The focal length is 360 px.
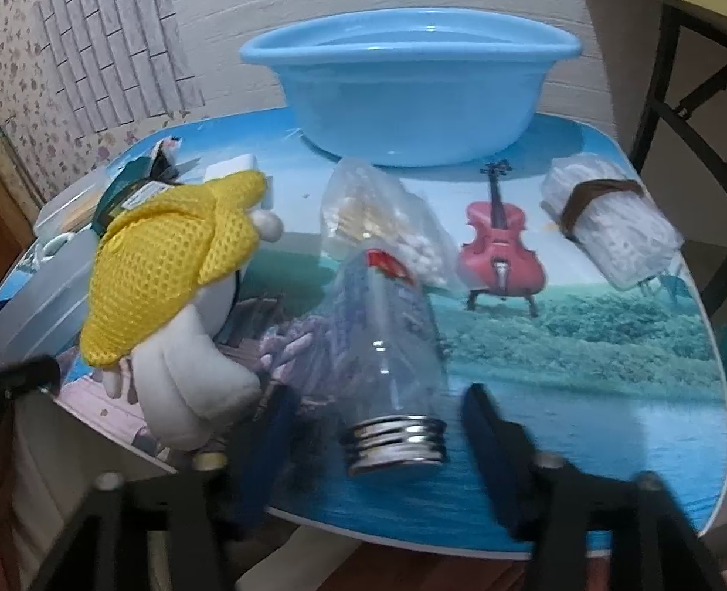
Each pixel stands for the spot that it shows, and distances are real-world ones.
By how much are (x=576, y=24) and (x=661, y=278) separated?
678 millimetres

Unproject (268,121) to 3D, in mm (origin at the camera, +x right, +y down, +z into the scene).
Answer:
(-102, -182, 338)

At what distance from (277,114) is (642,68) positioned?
2.510 feet

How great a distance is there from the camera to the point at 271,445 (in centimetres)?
8.9

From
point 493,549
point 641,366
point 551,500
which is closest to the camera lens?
point 551,500

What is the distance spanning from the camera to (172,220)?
0.122 meters

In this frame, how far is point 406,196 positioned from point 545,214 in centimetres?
9.2

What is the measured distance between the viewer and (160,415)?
11.0cm

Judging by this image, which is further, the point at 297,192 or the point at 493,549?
the point at 297,192

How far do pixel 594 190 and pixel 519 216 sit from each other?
50 mm

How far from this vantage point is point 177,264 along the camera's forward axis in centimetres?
11.6

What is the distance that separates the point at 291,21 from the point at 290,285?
0.738 meters

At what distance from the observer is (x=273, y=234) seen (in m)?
0.135

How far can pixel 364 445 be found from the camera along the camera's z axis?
0.094 meters

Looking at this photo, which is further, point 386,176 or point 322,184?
point 322,184

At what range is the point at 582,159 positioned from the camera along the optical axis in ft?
0.572

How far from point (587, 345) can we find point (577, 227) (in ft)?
0.218

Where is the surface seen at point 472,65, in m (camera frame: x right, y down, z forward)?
(0.053, -0.116, 0.148)

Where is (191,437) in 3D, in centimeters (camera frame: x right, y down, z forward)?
(-6.2, 5.1, 11.2)

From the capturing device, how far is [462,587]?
0.097m

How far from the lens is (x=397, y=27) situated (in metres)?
0.299

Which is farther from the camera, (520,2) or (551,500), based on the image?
(520,2)

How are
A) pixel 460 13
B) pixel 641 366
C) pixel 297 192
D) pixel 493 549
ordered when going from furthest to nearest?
1. pixel 460 13
2. pixel 297 192
3. pixel 641 366
4. pixel 493 549
